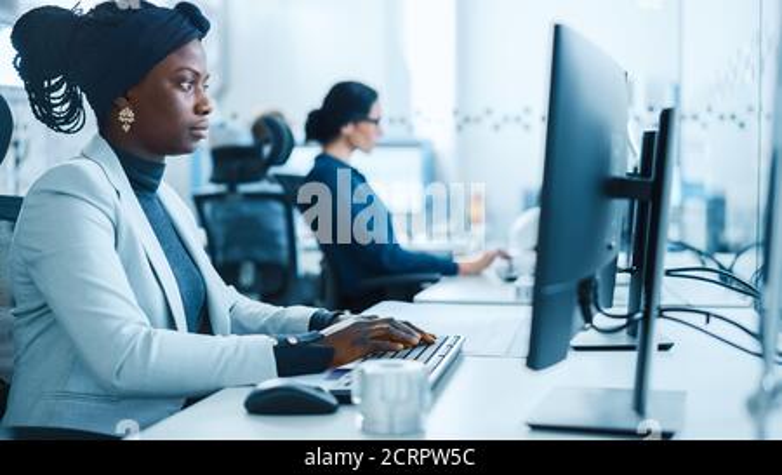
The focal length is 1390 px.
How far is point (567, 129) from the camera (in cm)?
156.9
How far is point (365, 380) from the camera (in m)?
1.684
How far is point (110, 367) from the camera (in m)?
1.904
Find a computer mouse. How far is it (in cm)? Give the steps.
Location: (289, 399)
Edge pixels: (247, 397), (337, 402)
Size in the image = √((337 − 247)² + (402 − 397)²) = 90 px
Actual size ≈ 11.5 cm
Distance from the camera = focal length × actual size / size in the image = 1390 × 11.5 / 90 = 177.6 cm
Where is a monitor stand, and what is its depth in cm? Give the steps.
Location: (610, 413)
Edge pixels: (534, 411), (683, 414)
Size in the image = √((683 − 534)² + (414 − 411)²) = 149 px
Actual size ≈ 18.9 cm
Distance from the camera = focal length × actual size / size in the image = 1390 × 18.9 / 149 = 176.3 cm
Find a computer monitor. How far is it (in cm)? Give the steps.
Location: (596, 235)
Edge pixels: (586, 40), (600, 430)
Size in the image = √((600 − 586)² + (430 − 40)²) = 390 px
Actual size ≈ 46.3 cm
Distance from the camera = focal length × actual size / size in the image = 1390 × 46.3 / 390 = 165.0 cm
